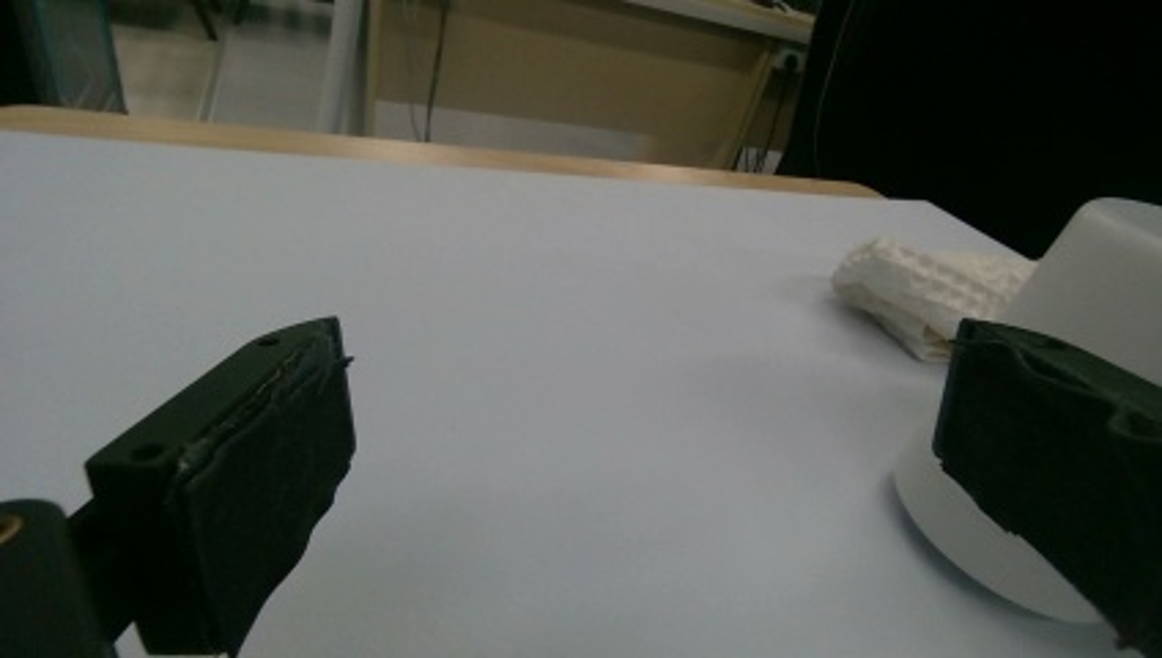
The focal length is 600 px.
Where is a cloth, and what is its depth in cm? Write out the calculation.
Location: (922, 283)
Edge pixels: (882, 240), (983, 316)
Size in the image = sqrt((983 - 882)^2 + (316 - 240)^2) = 126 px
Physical size: about 6.8 cm
Distance from the camera = focal length * physical size / size in the image = 600 * 6.8 / 126 = 32.4 cm
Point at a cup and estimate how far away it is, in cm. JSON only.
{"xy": [1083, 313], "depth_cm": 18.3}
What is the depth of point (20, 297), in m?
0.219
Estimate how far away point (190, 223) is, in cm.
28.3
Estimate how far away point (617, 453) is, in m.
0.230
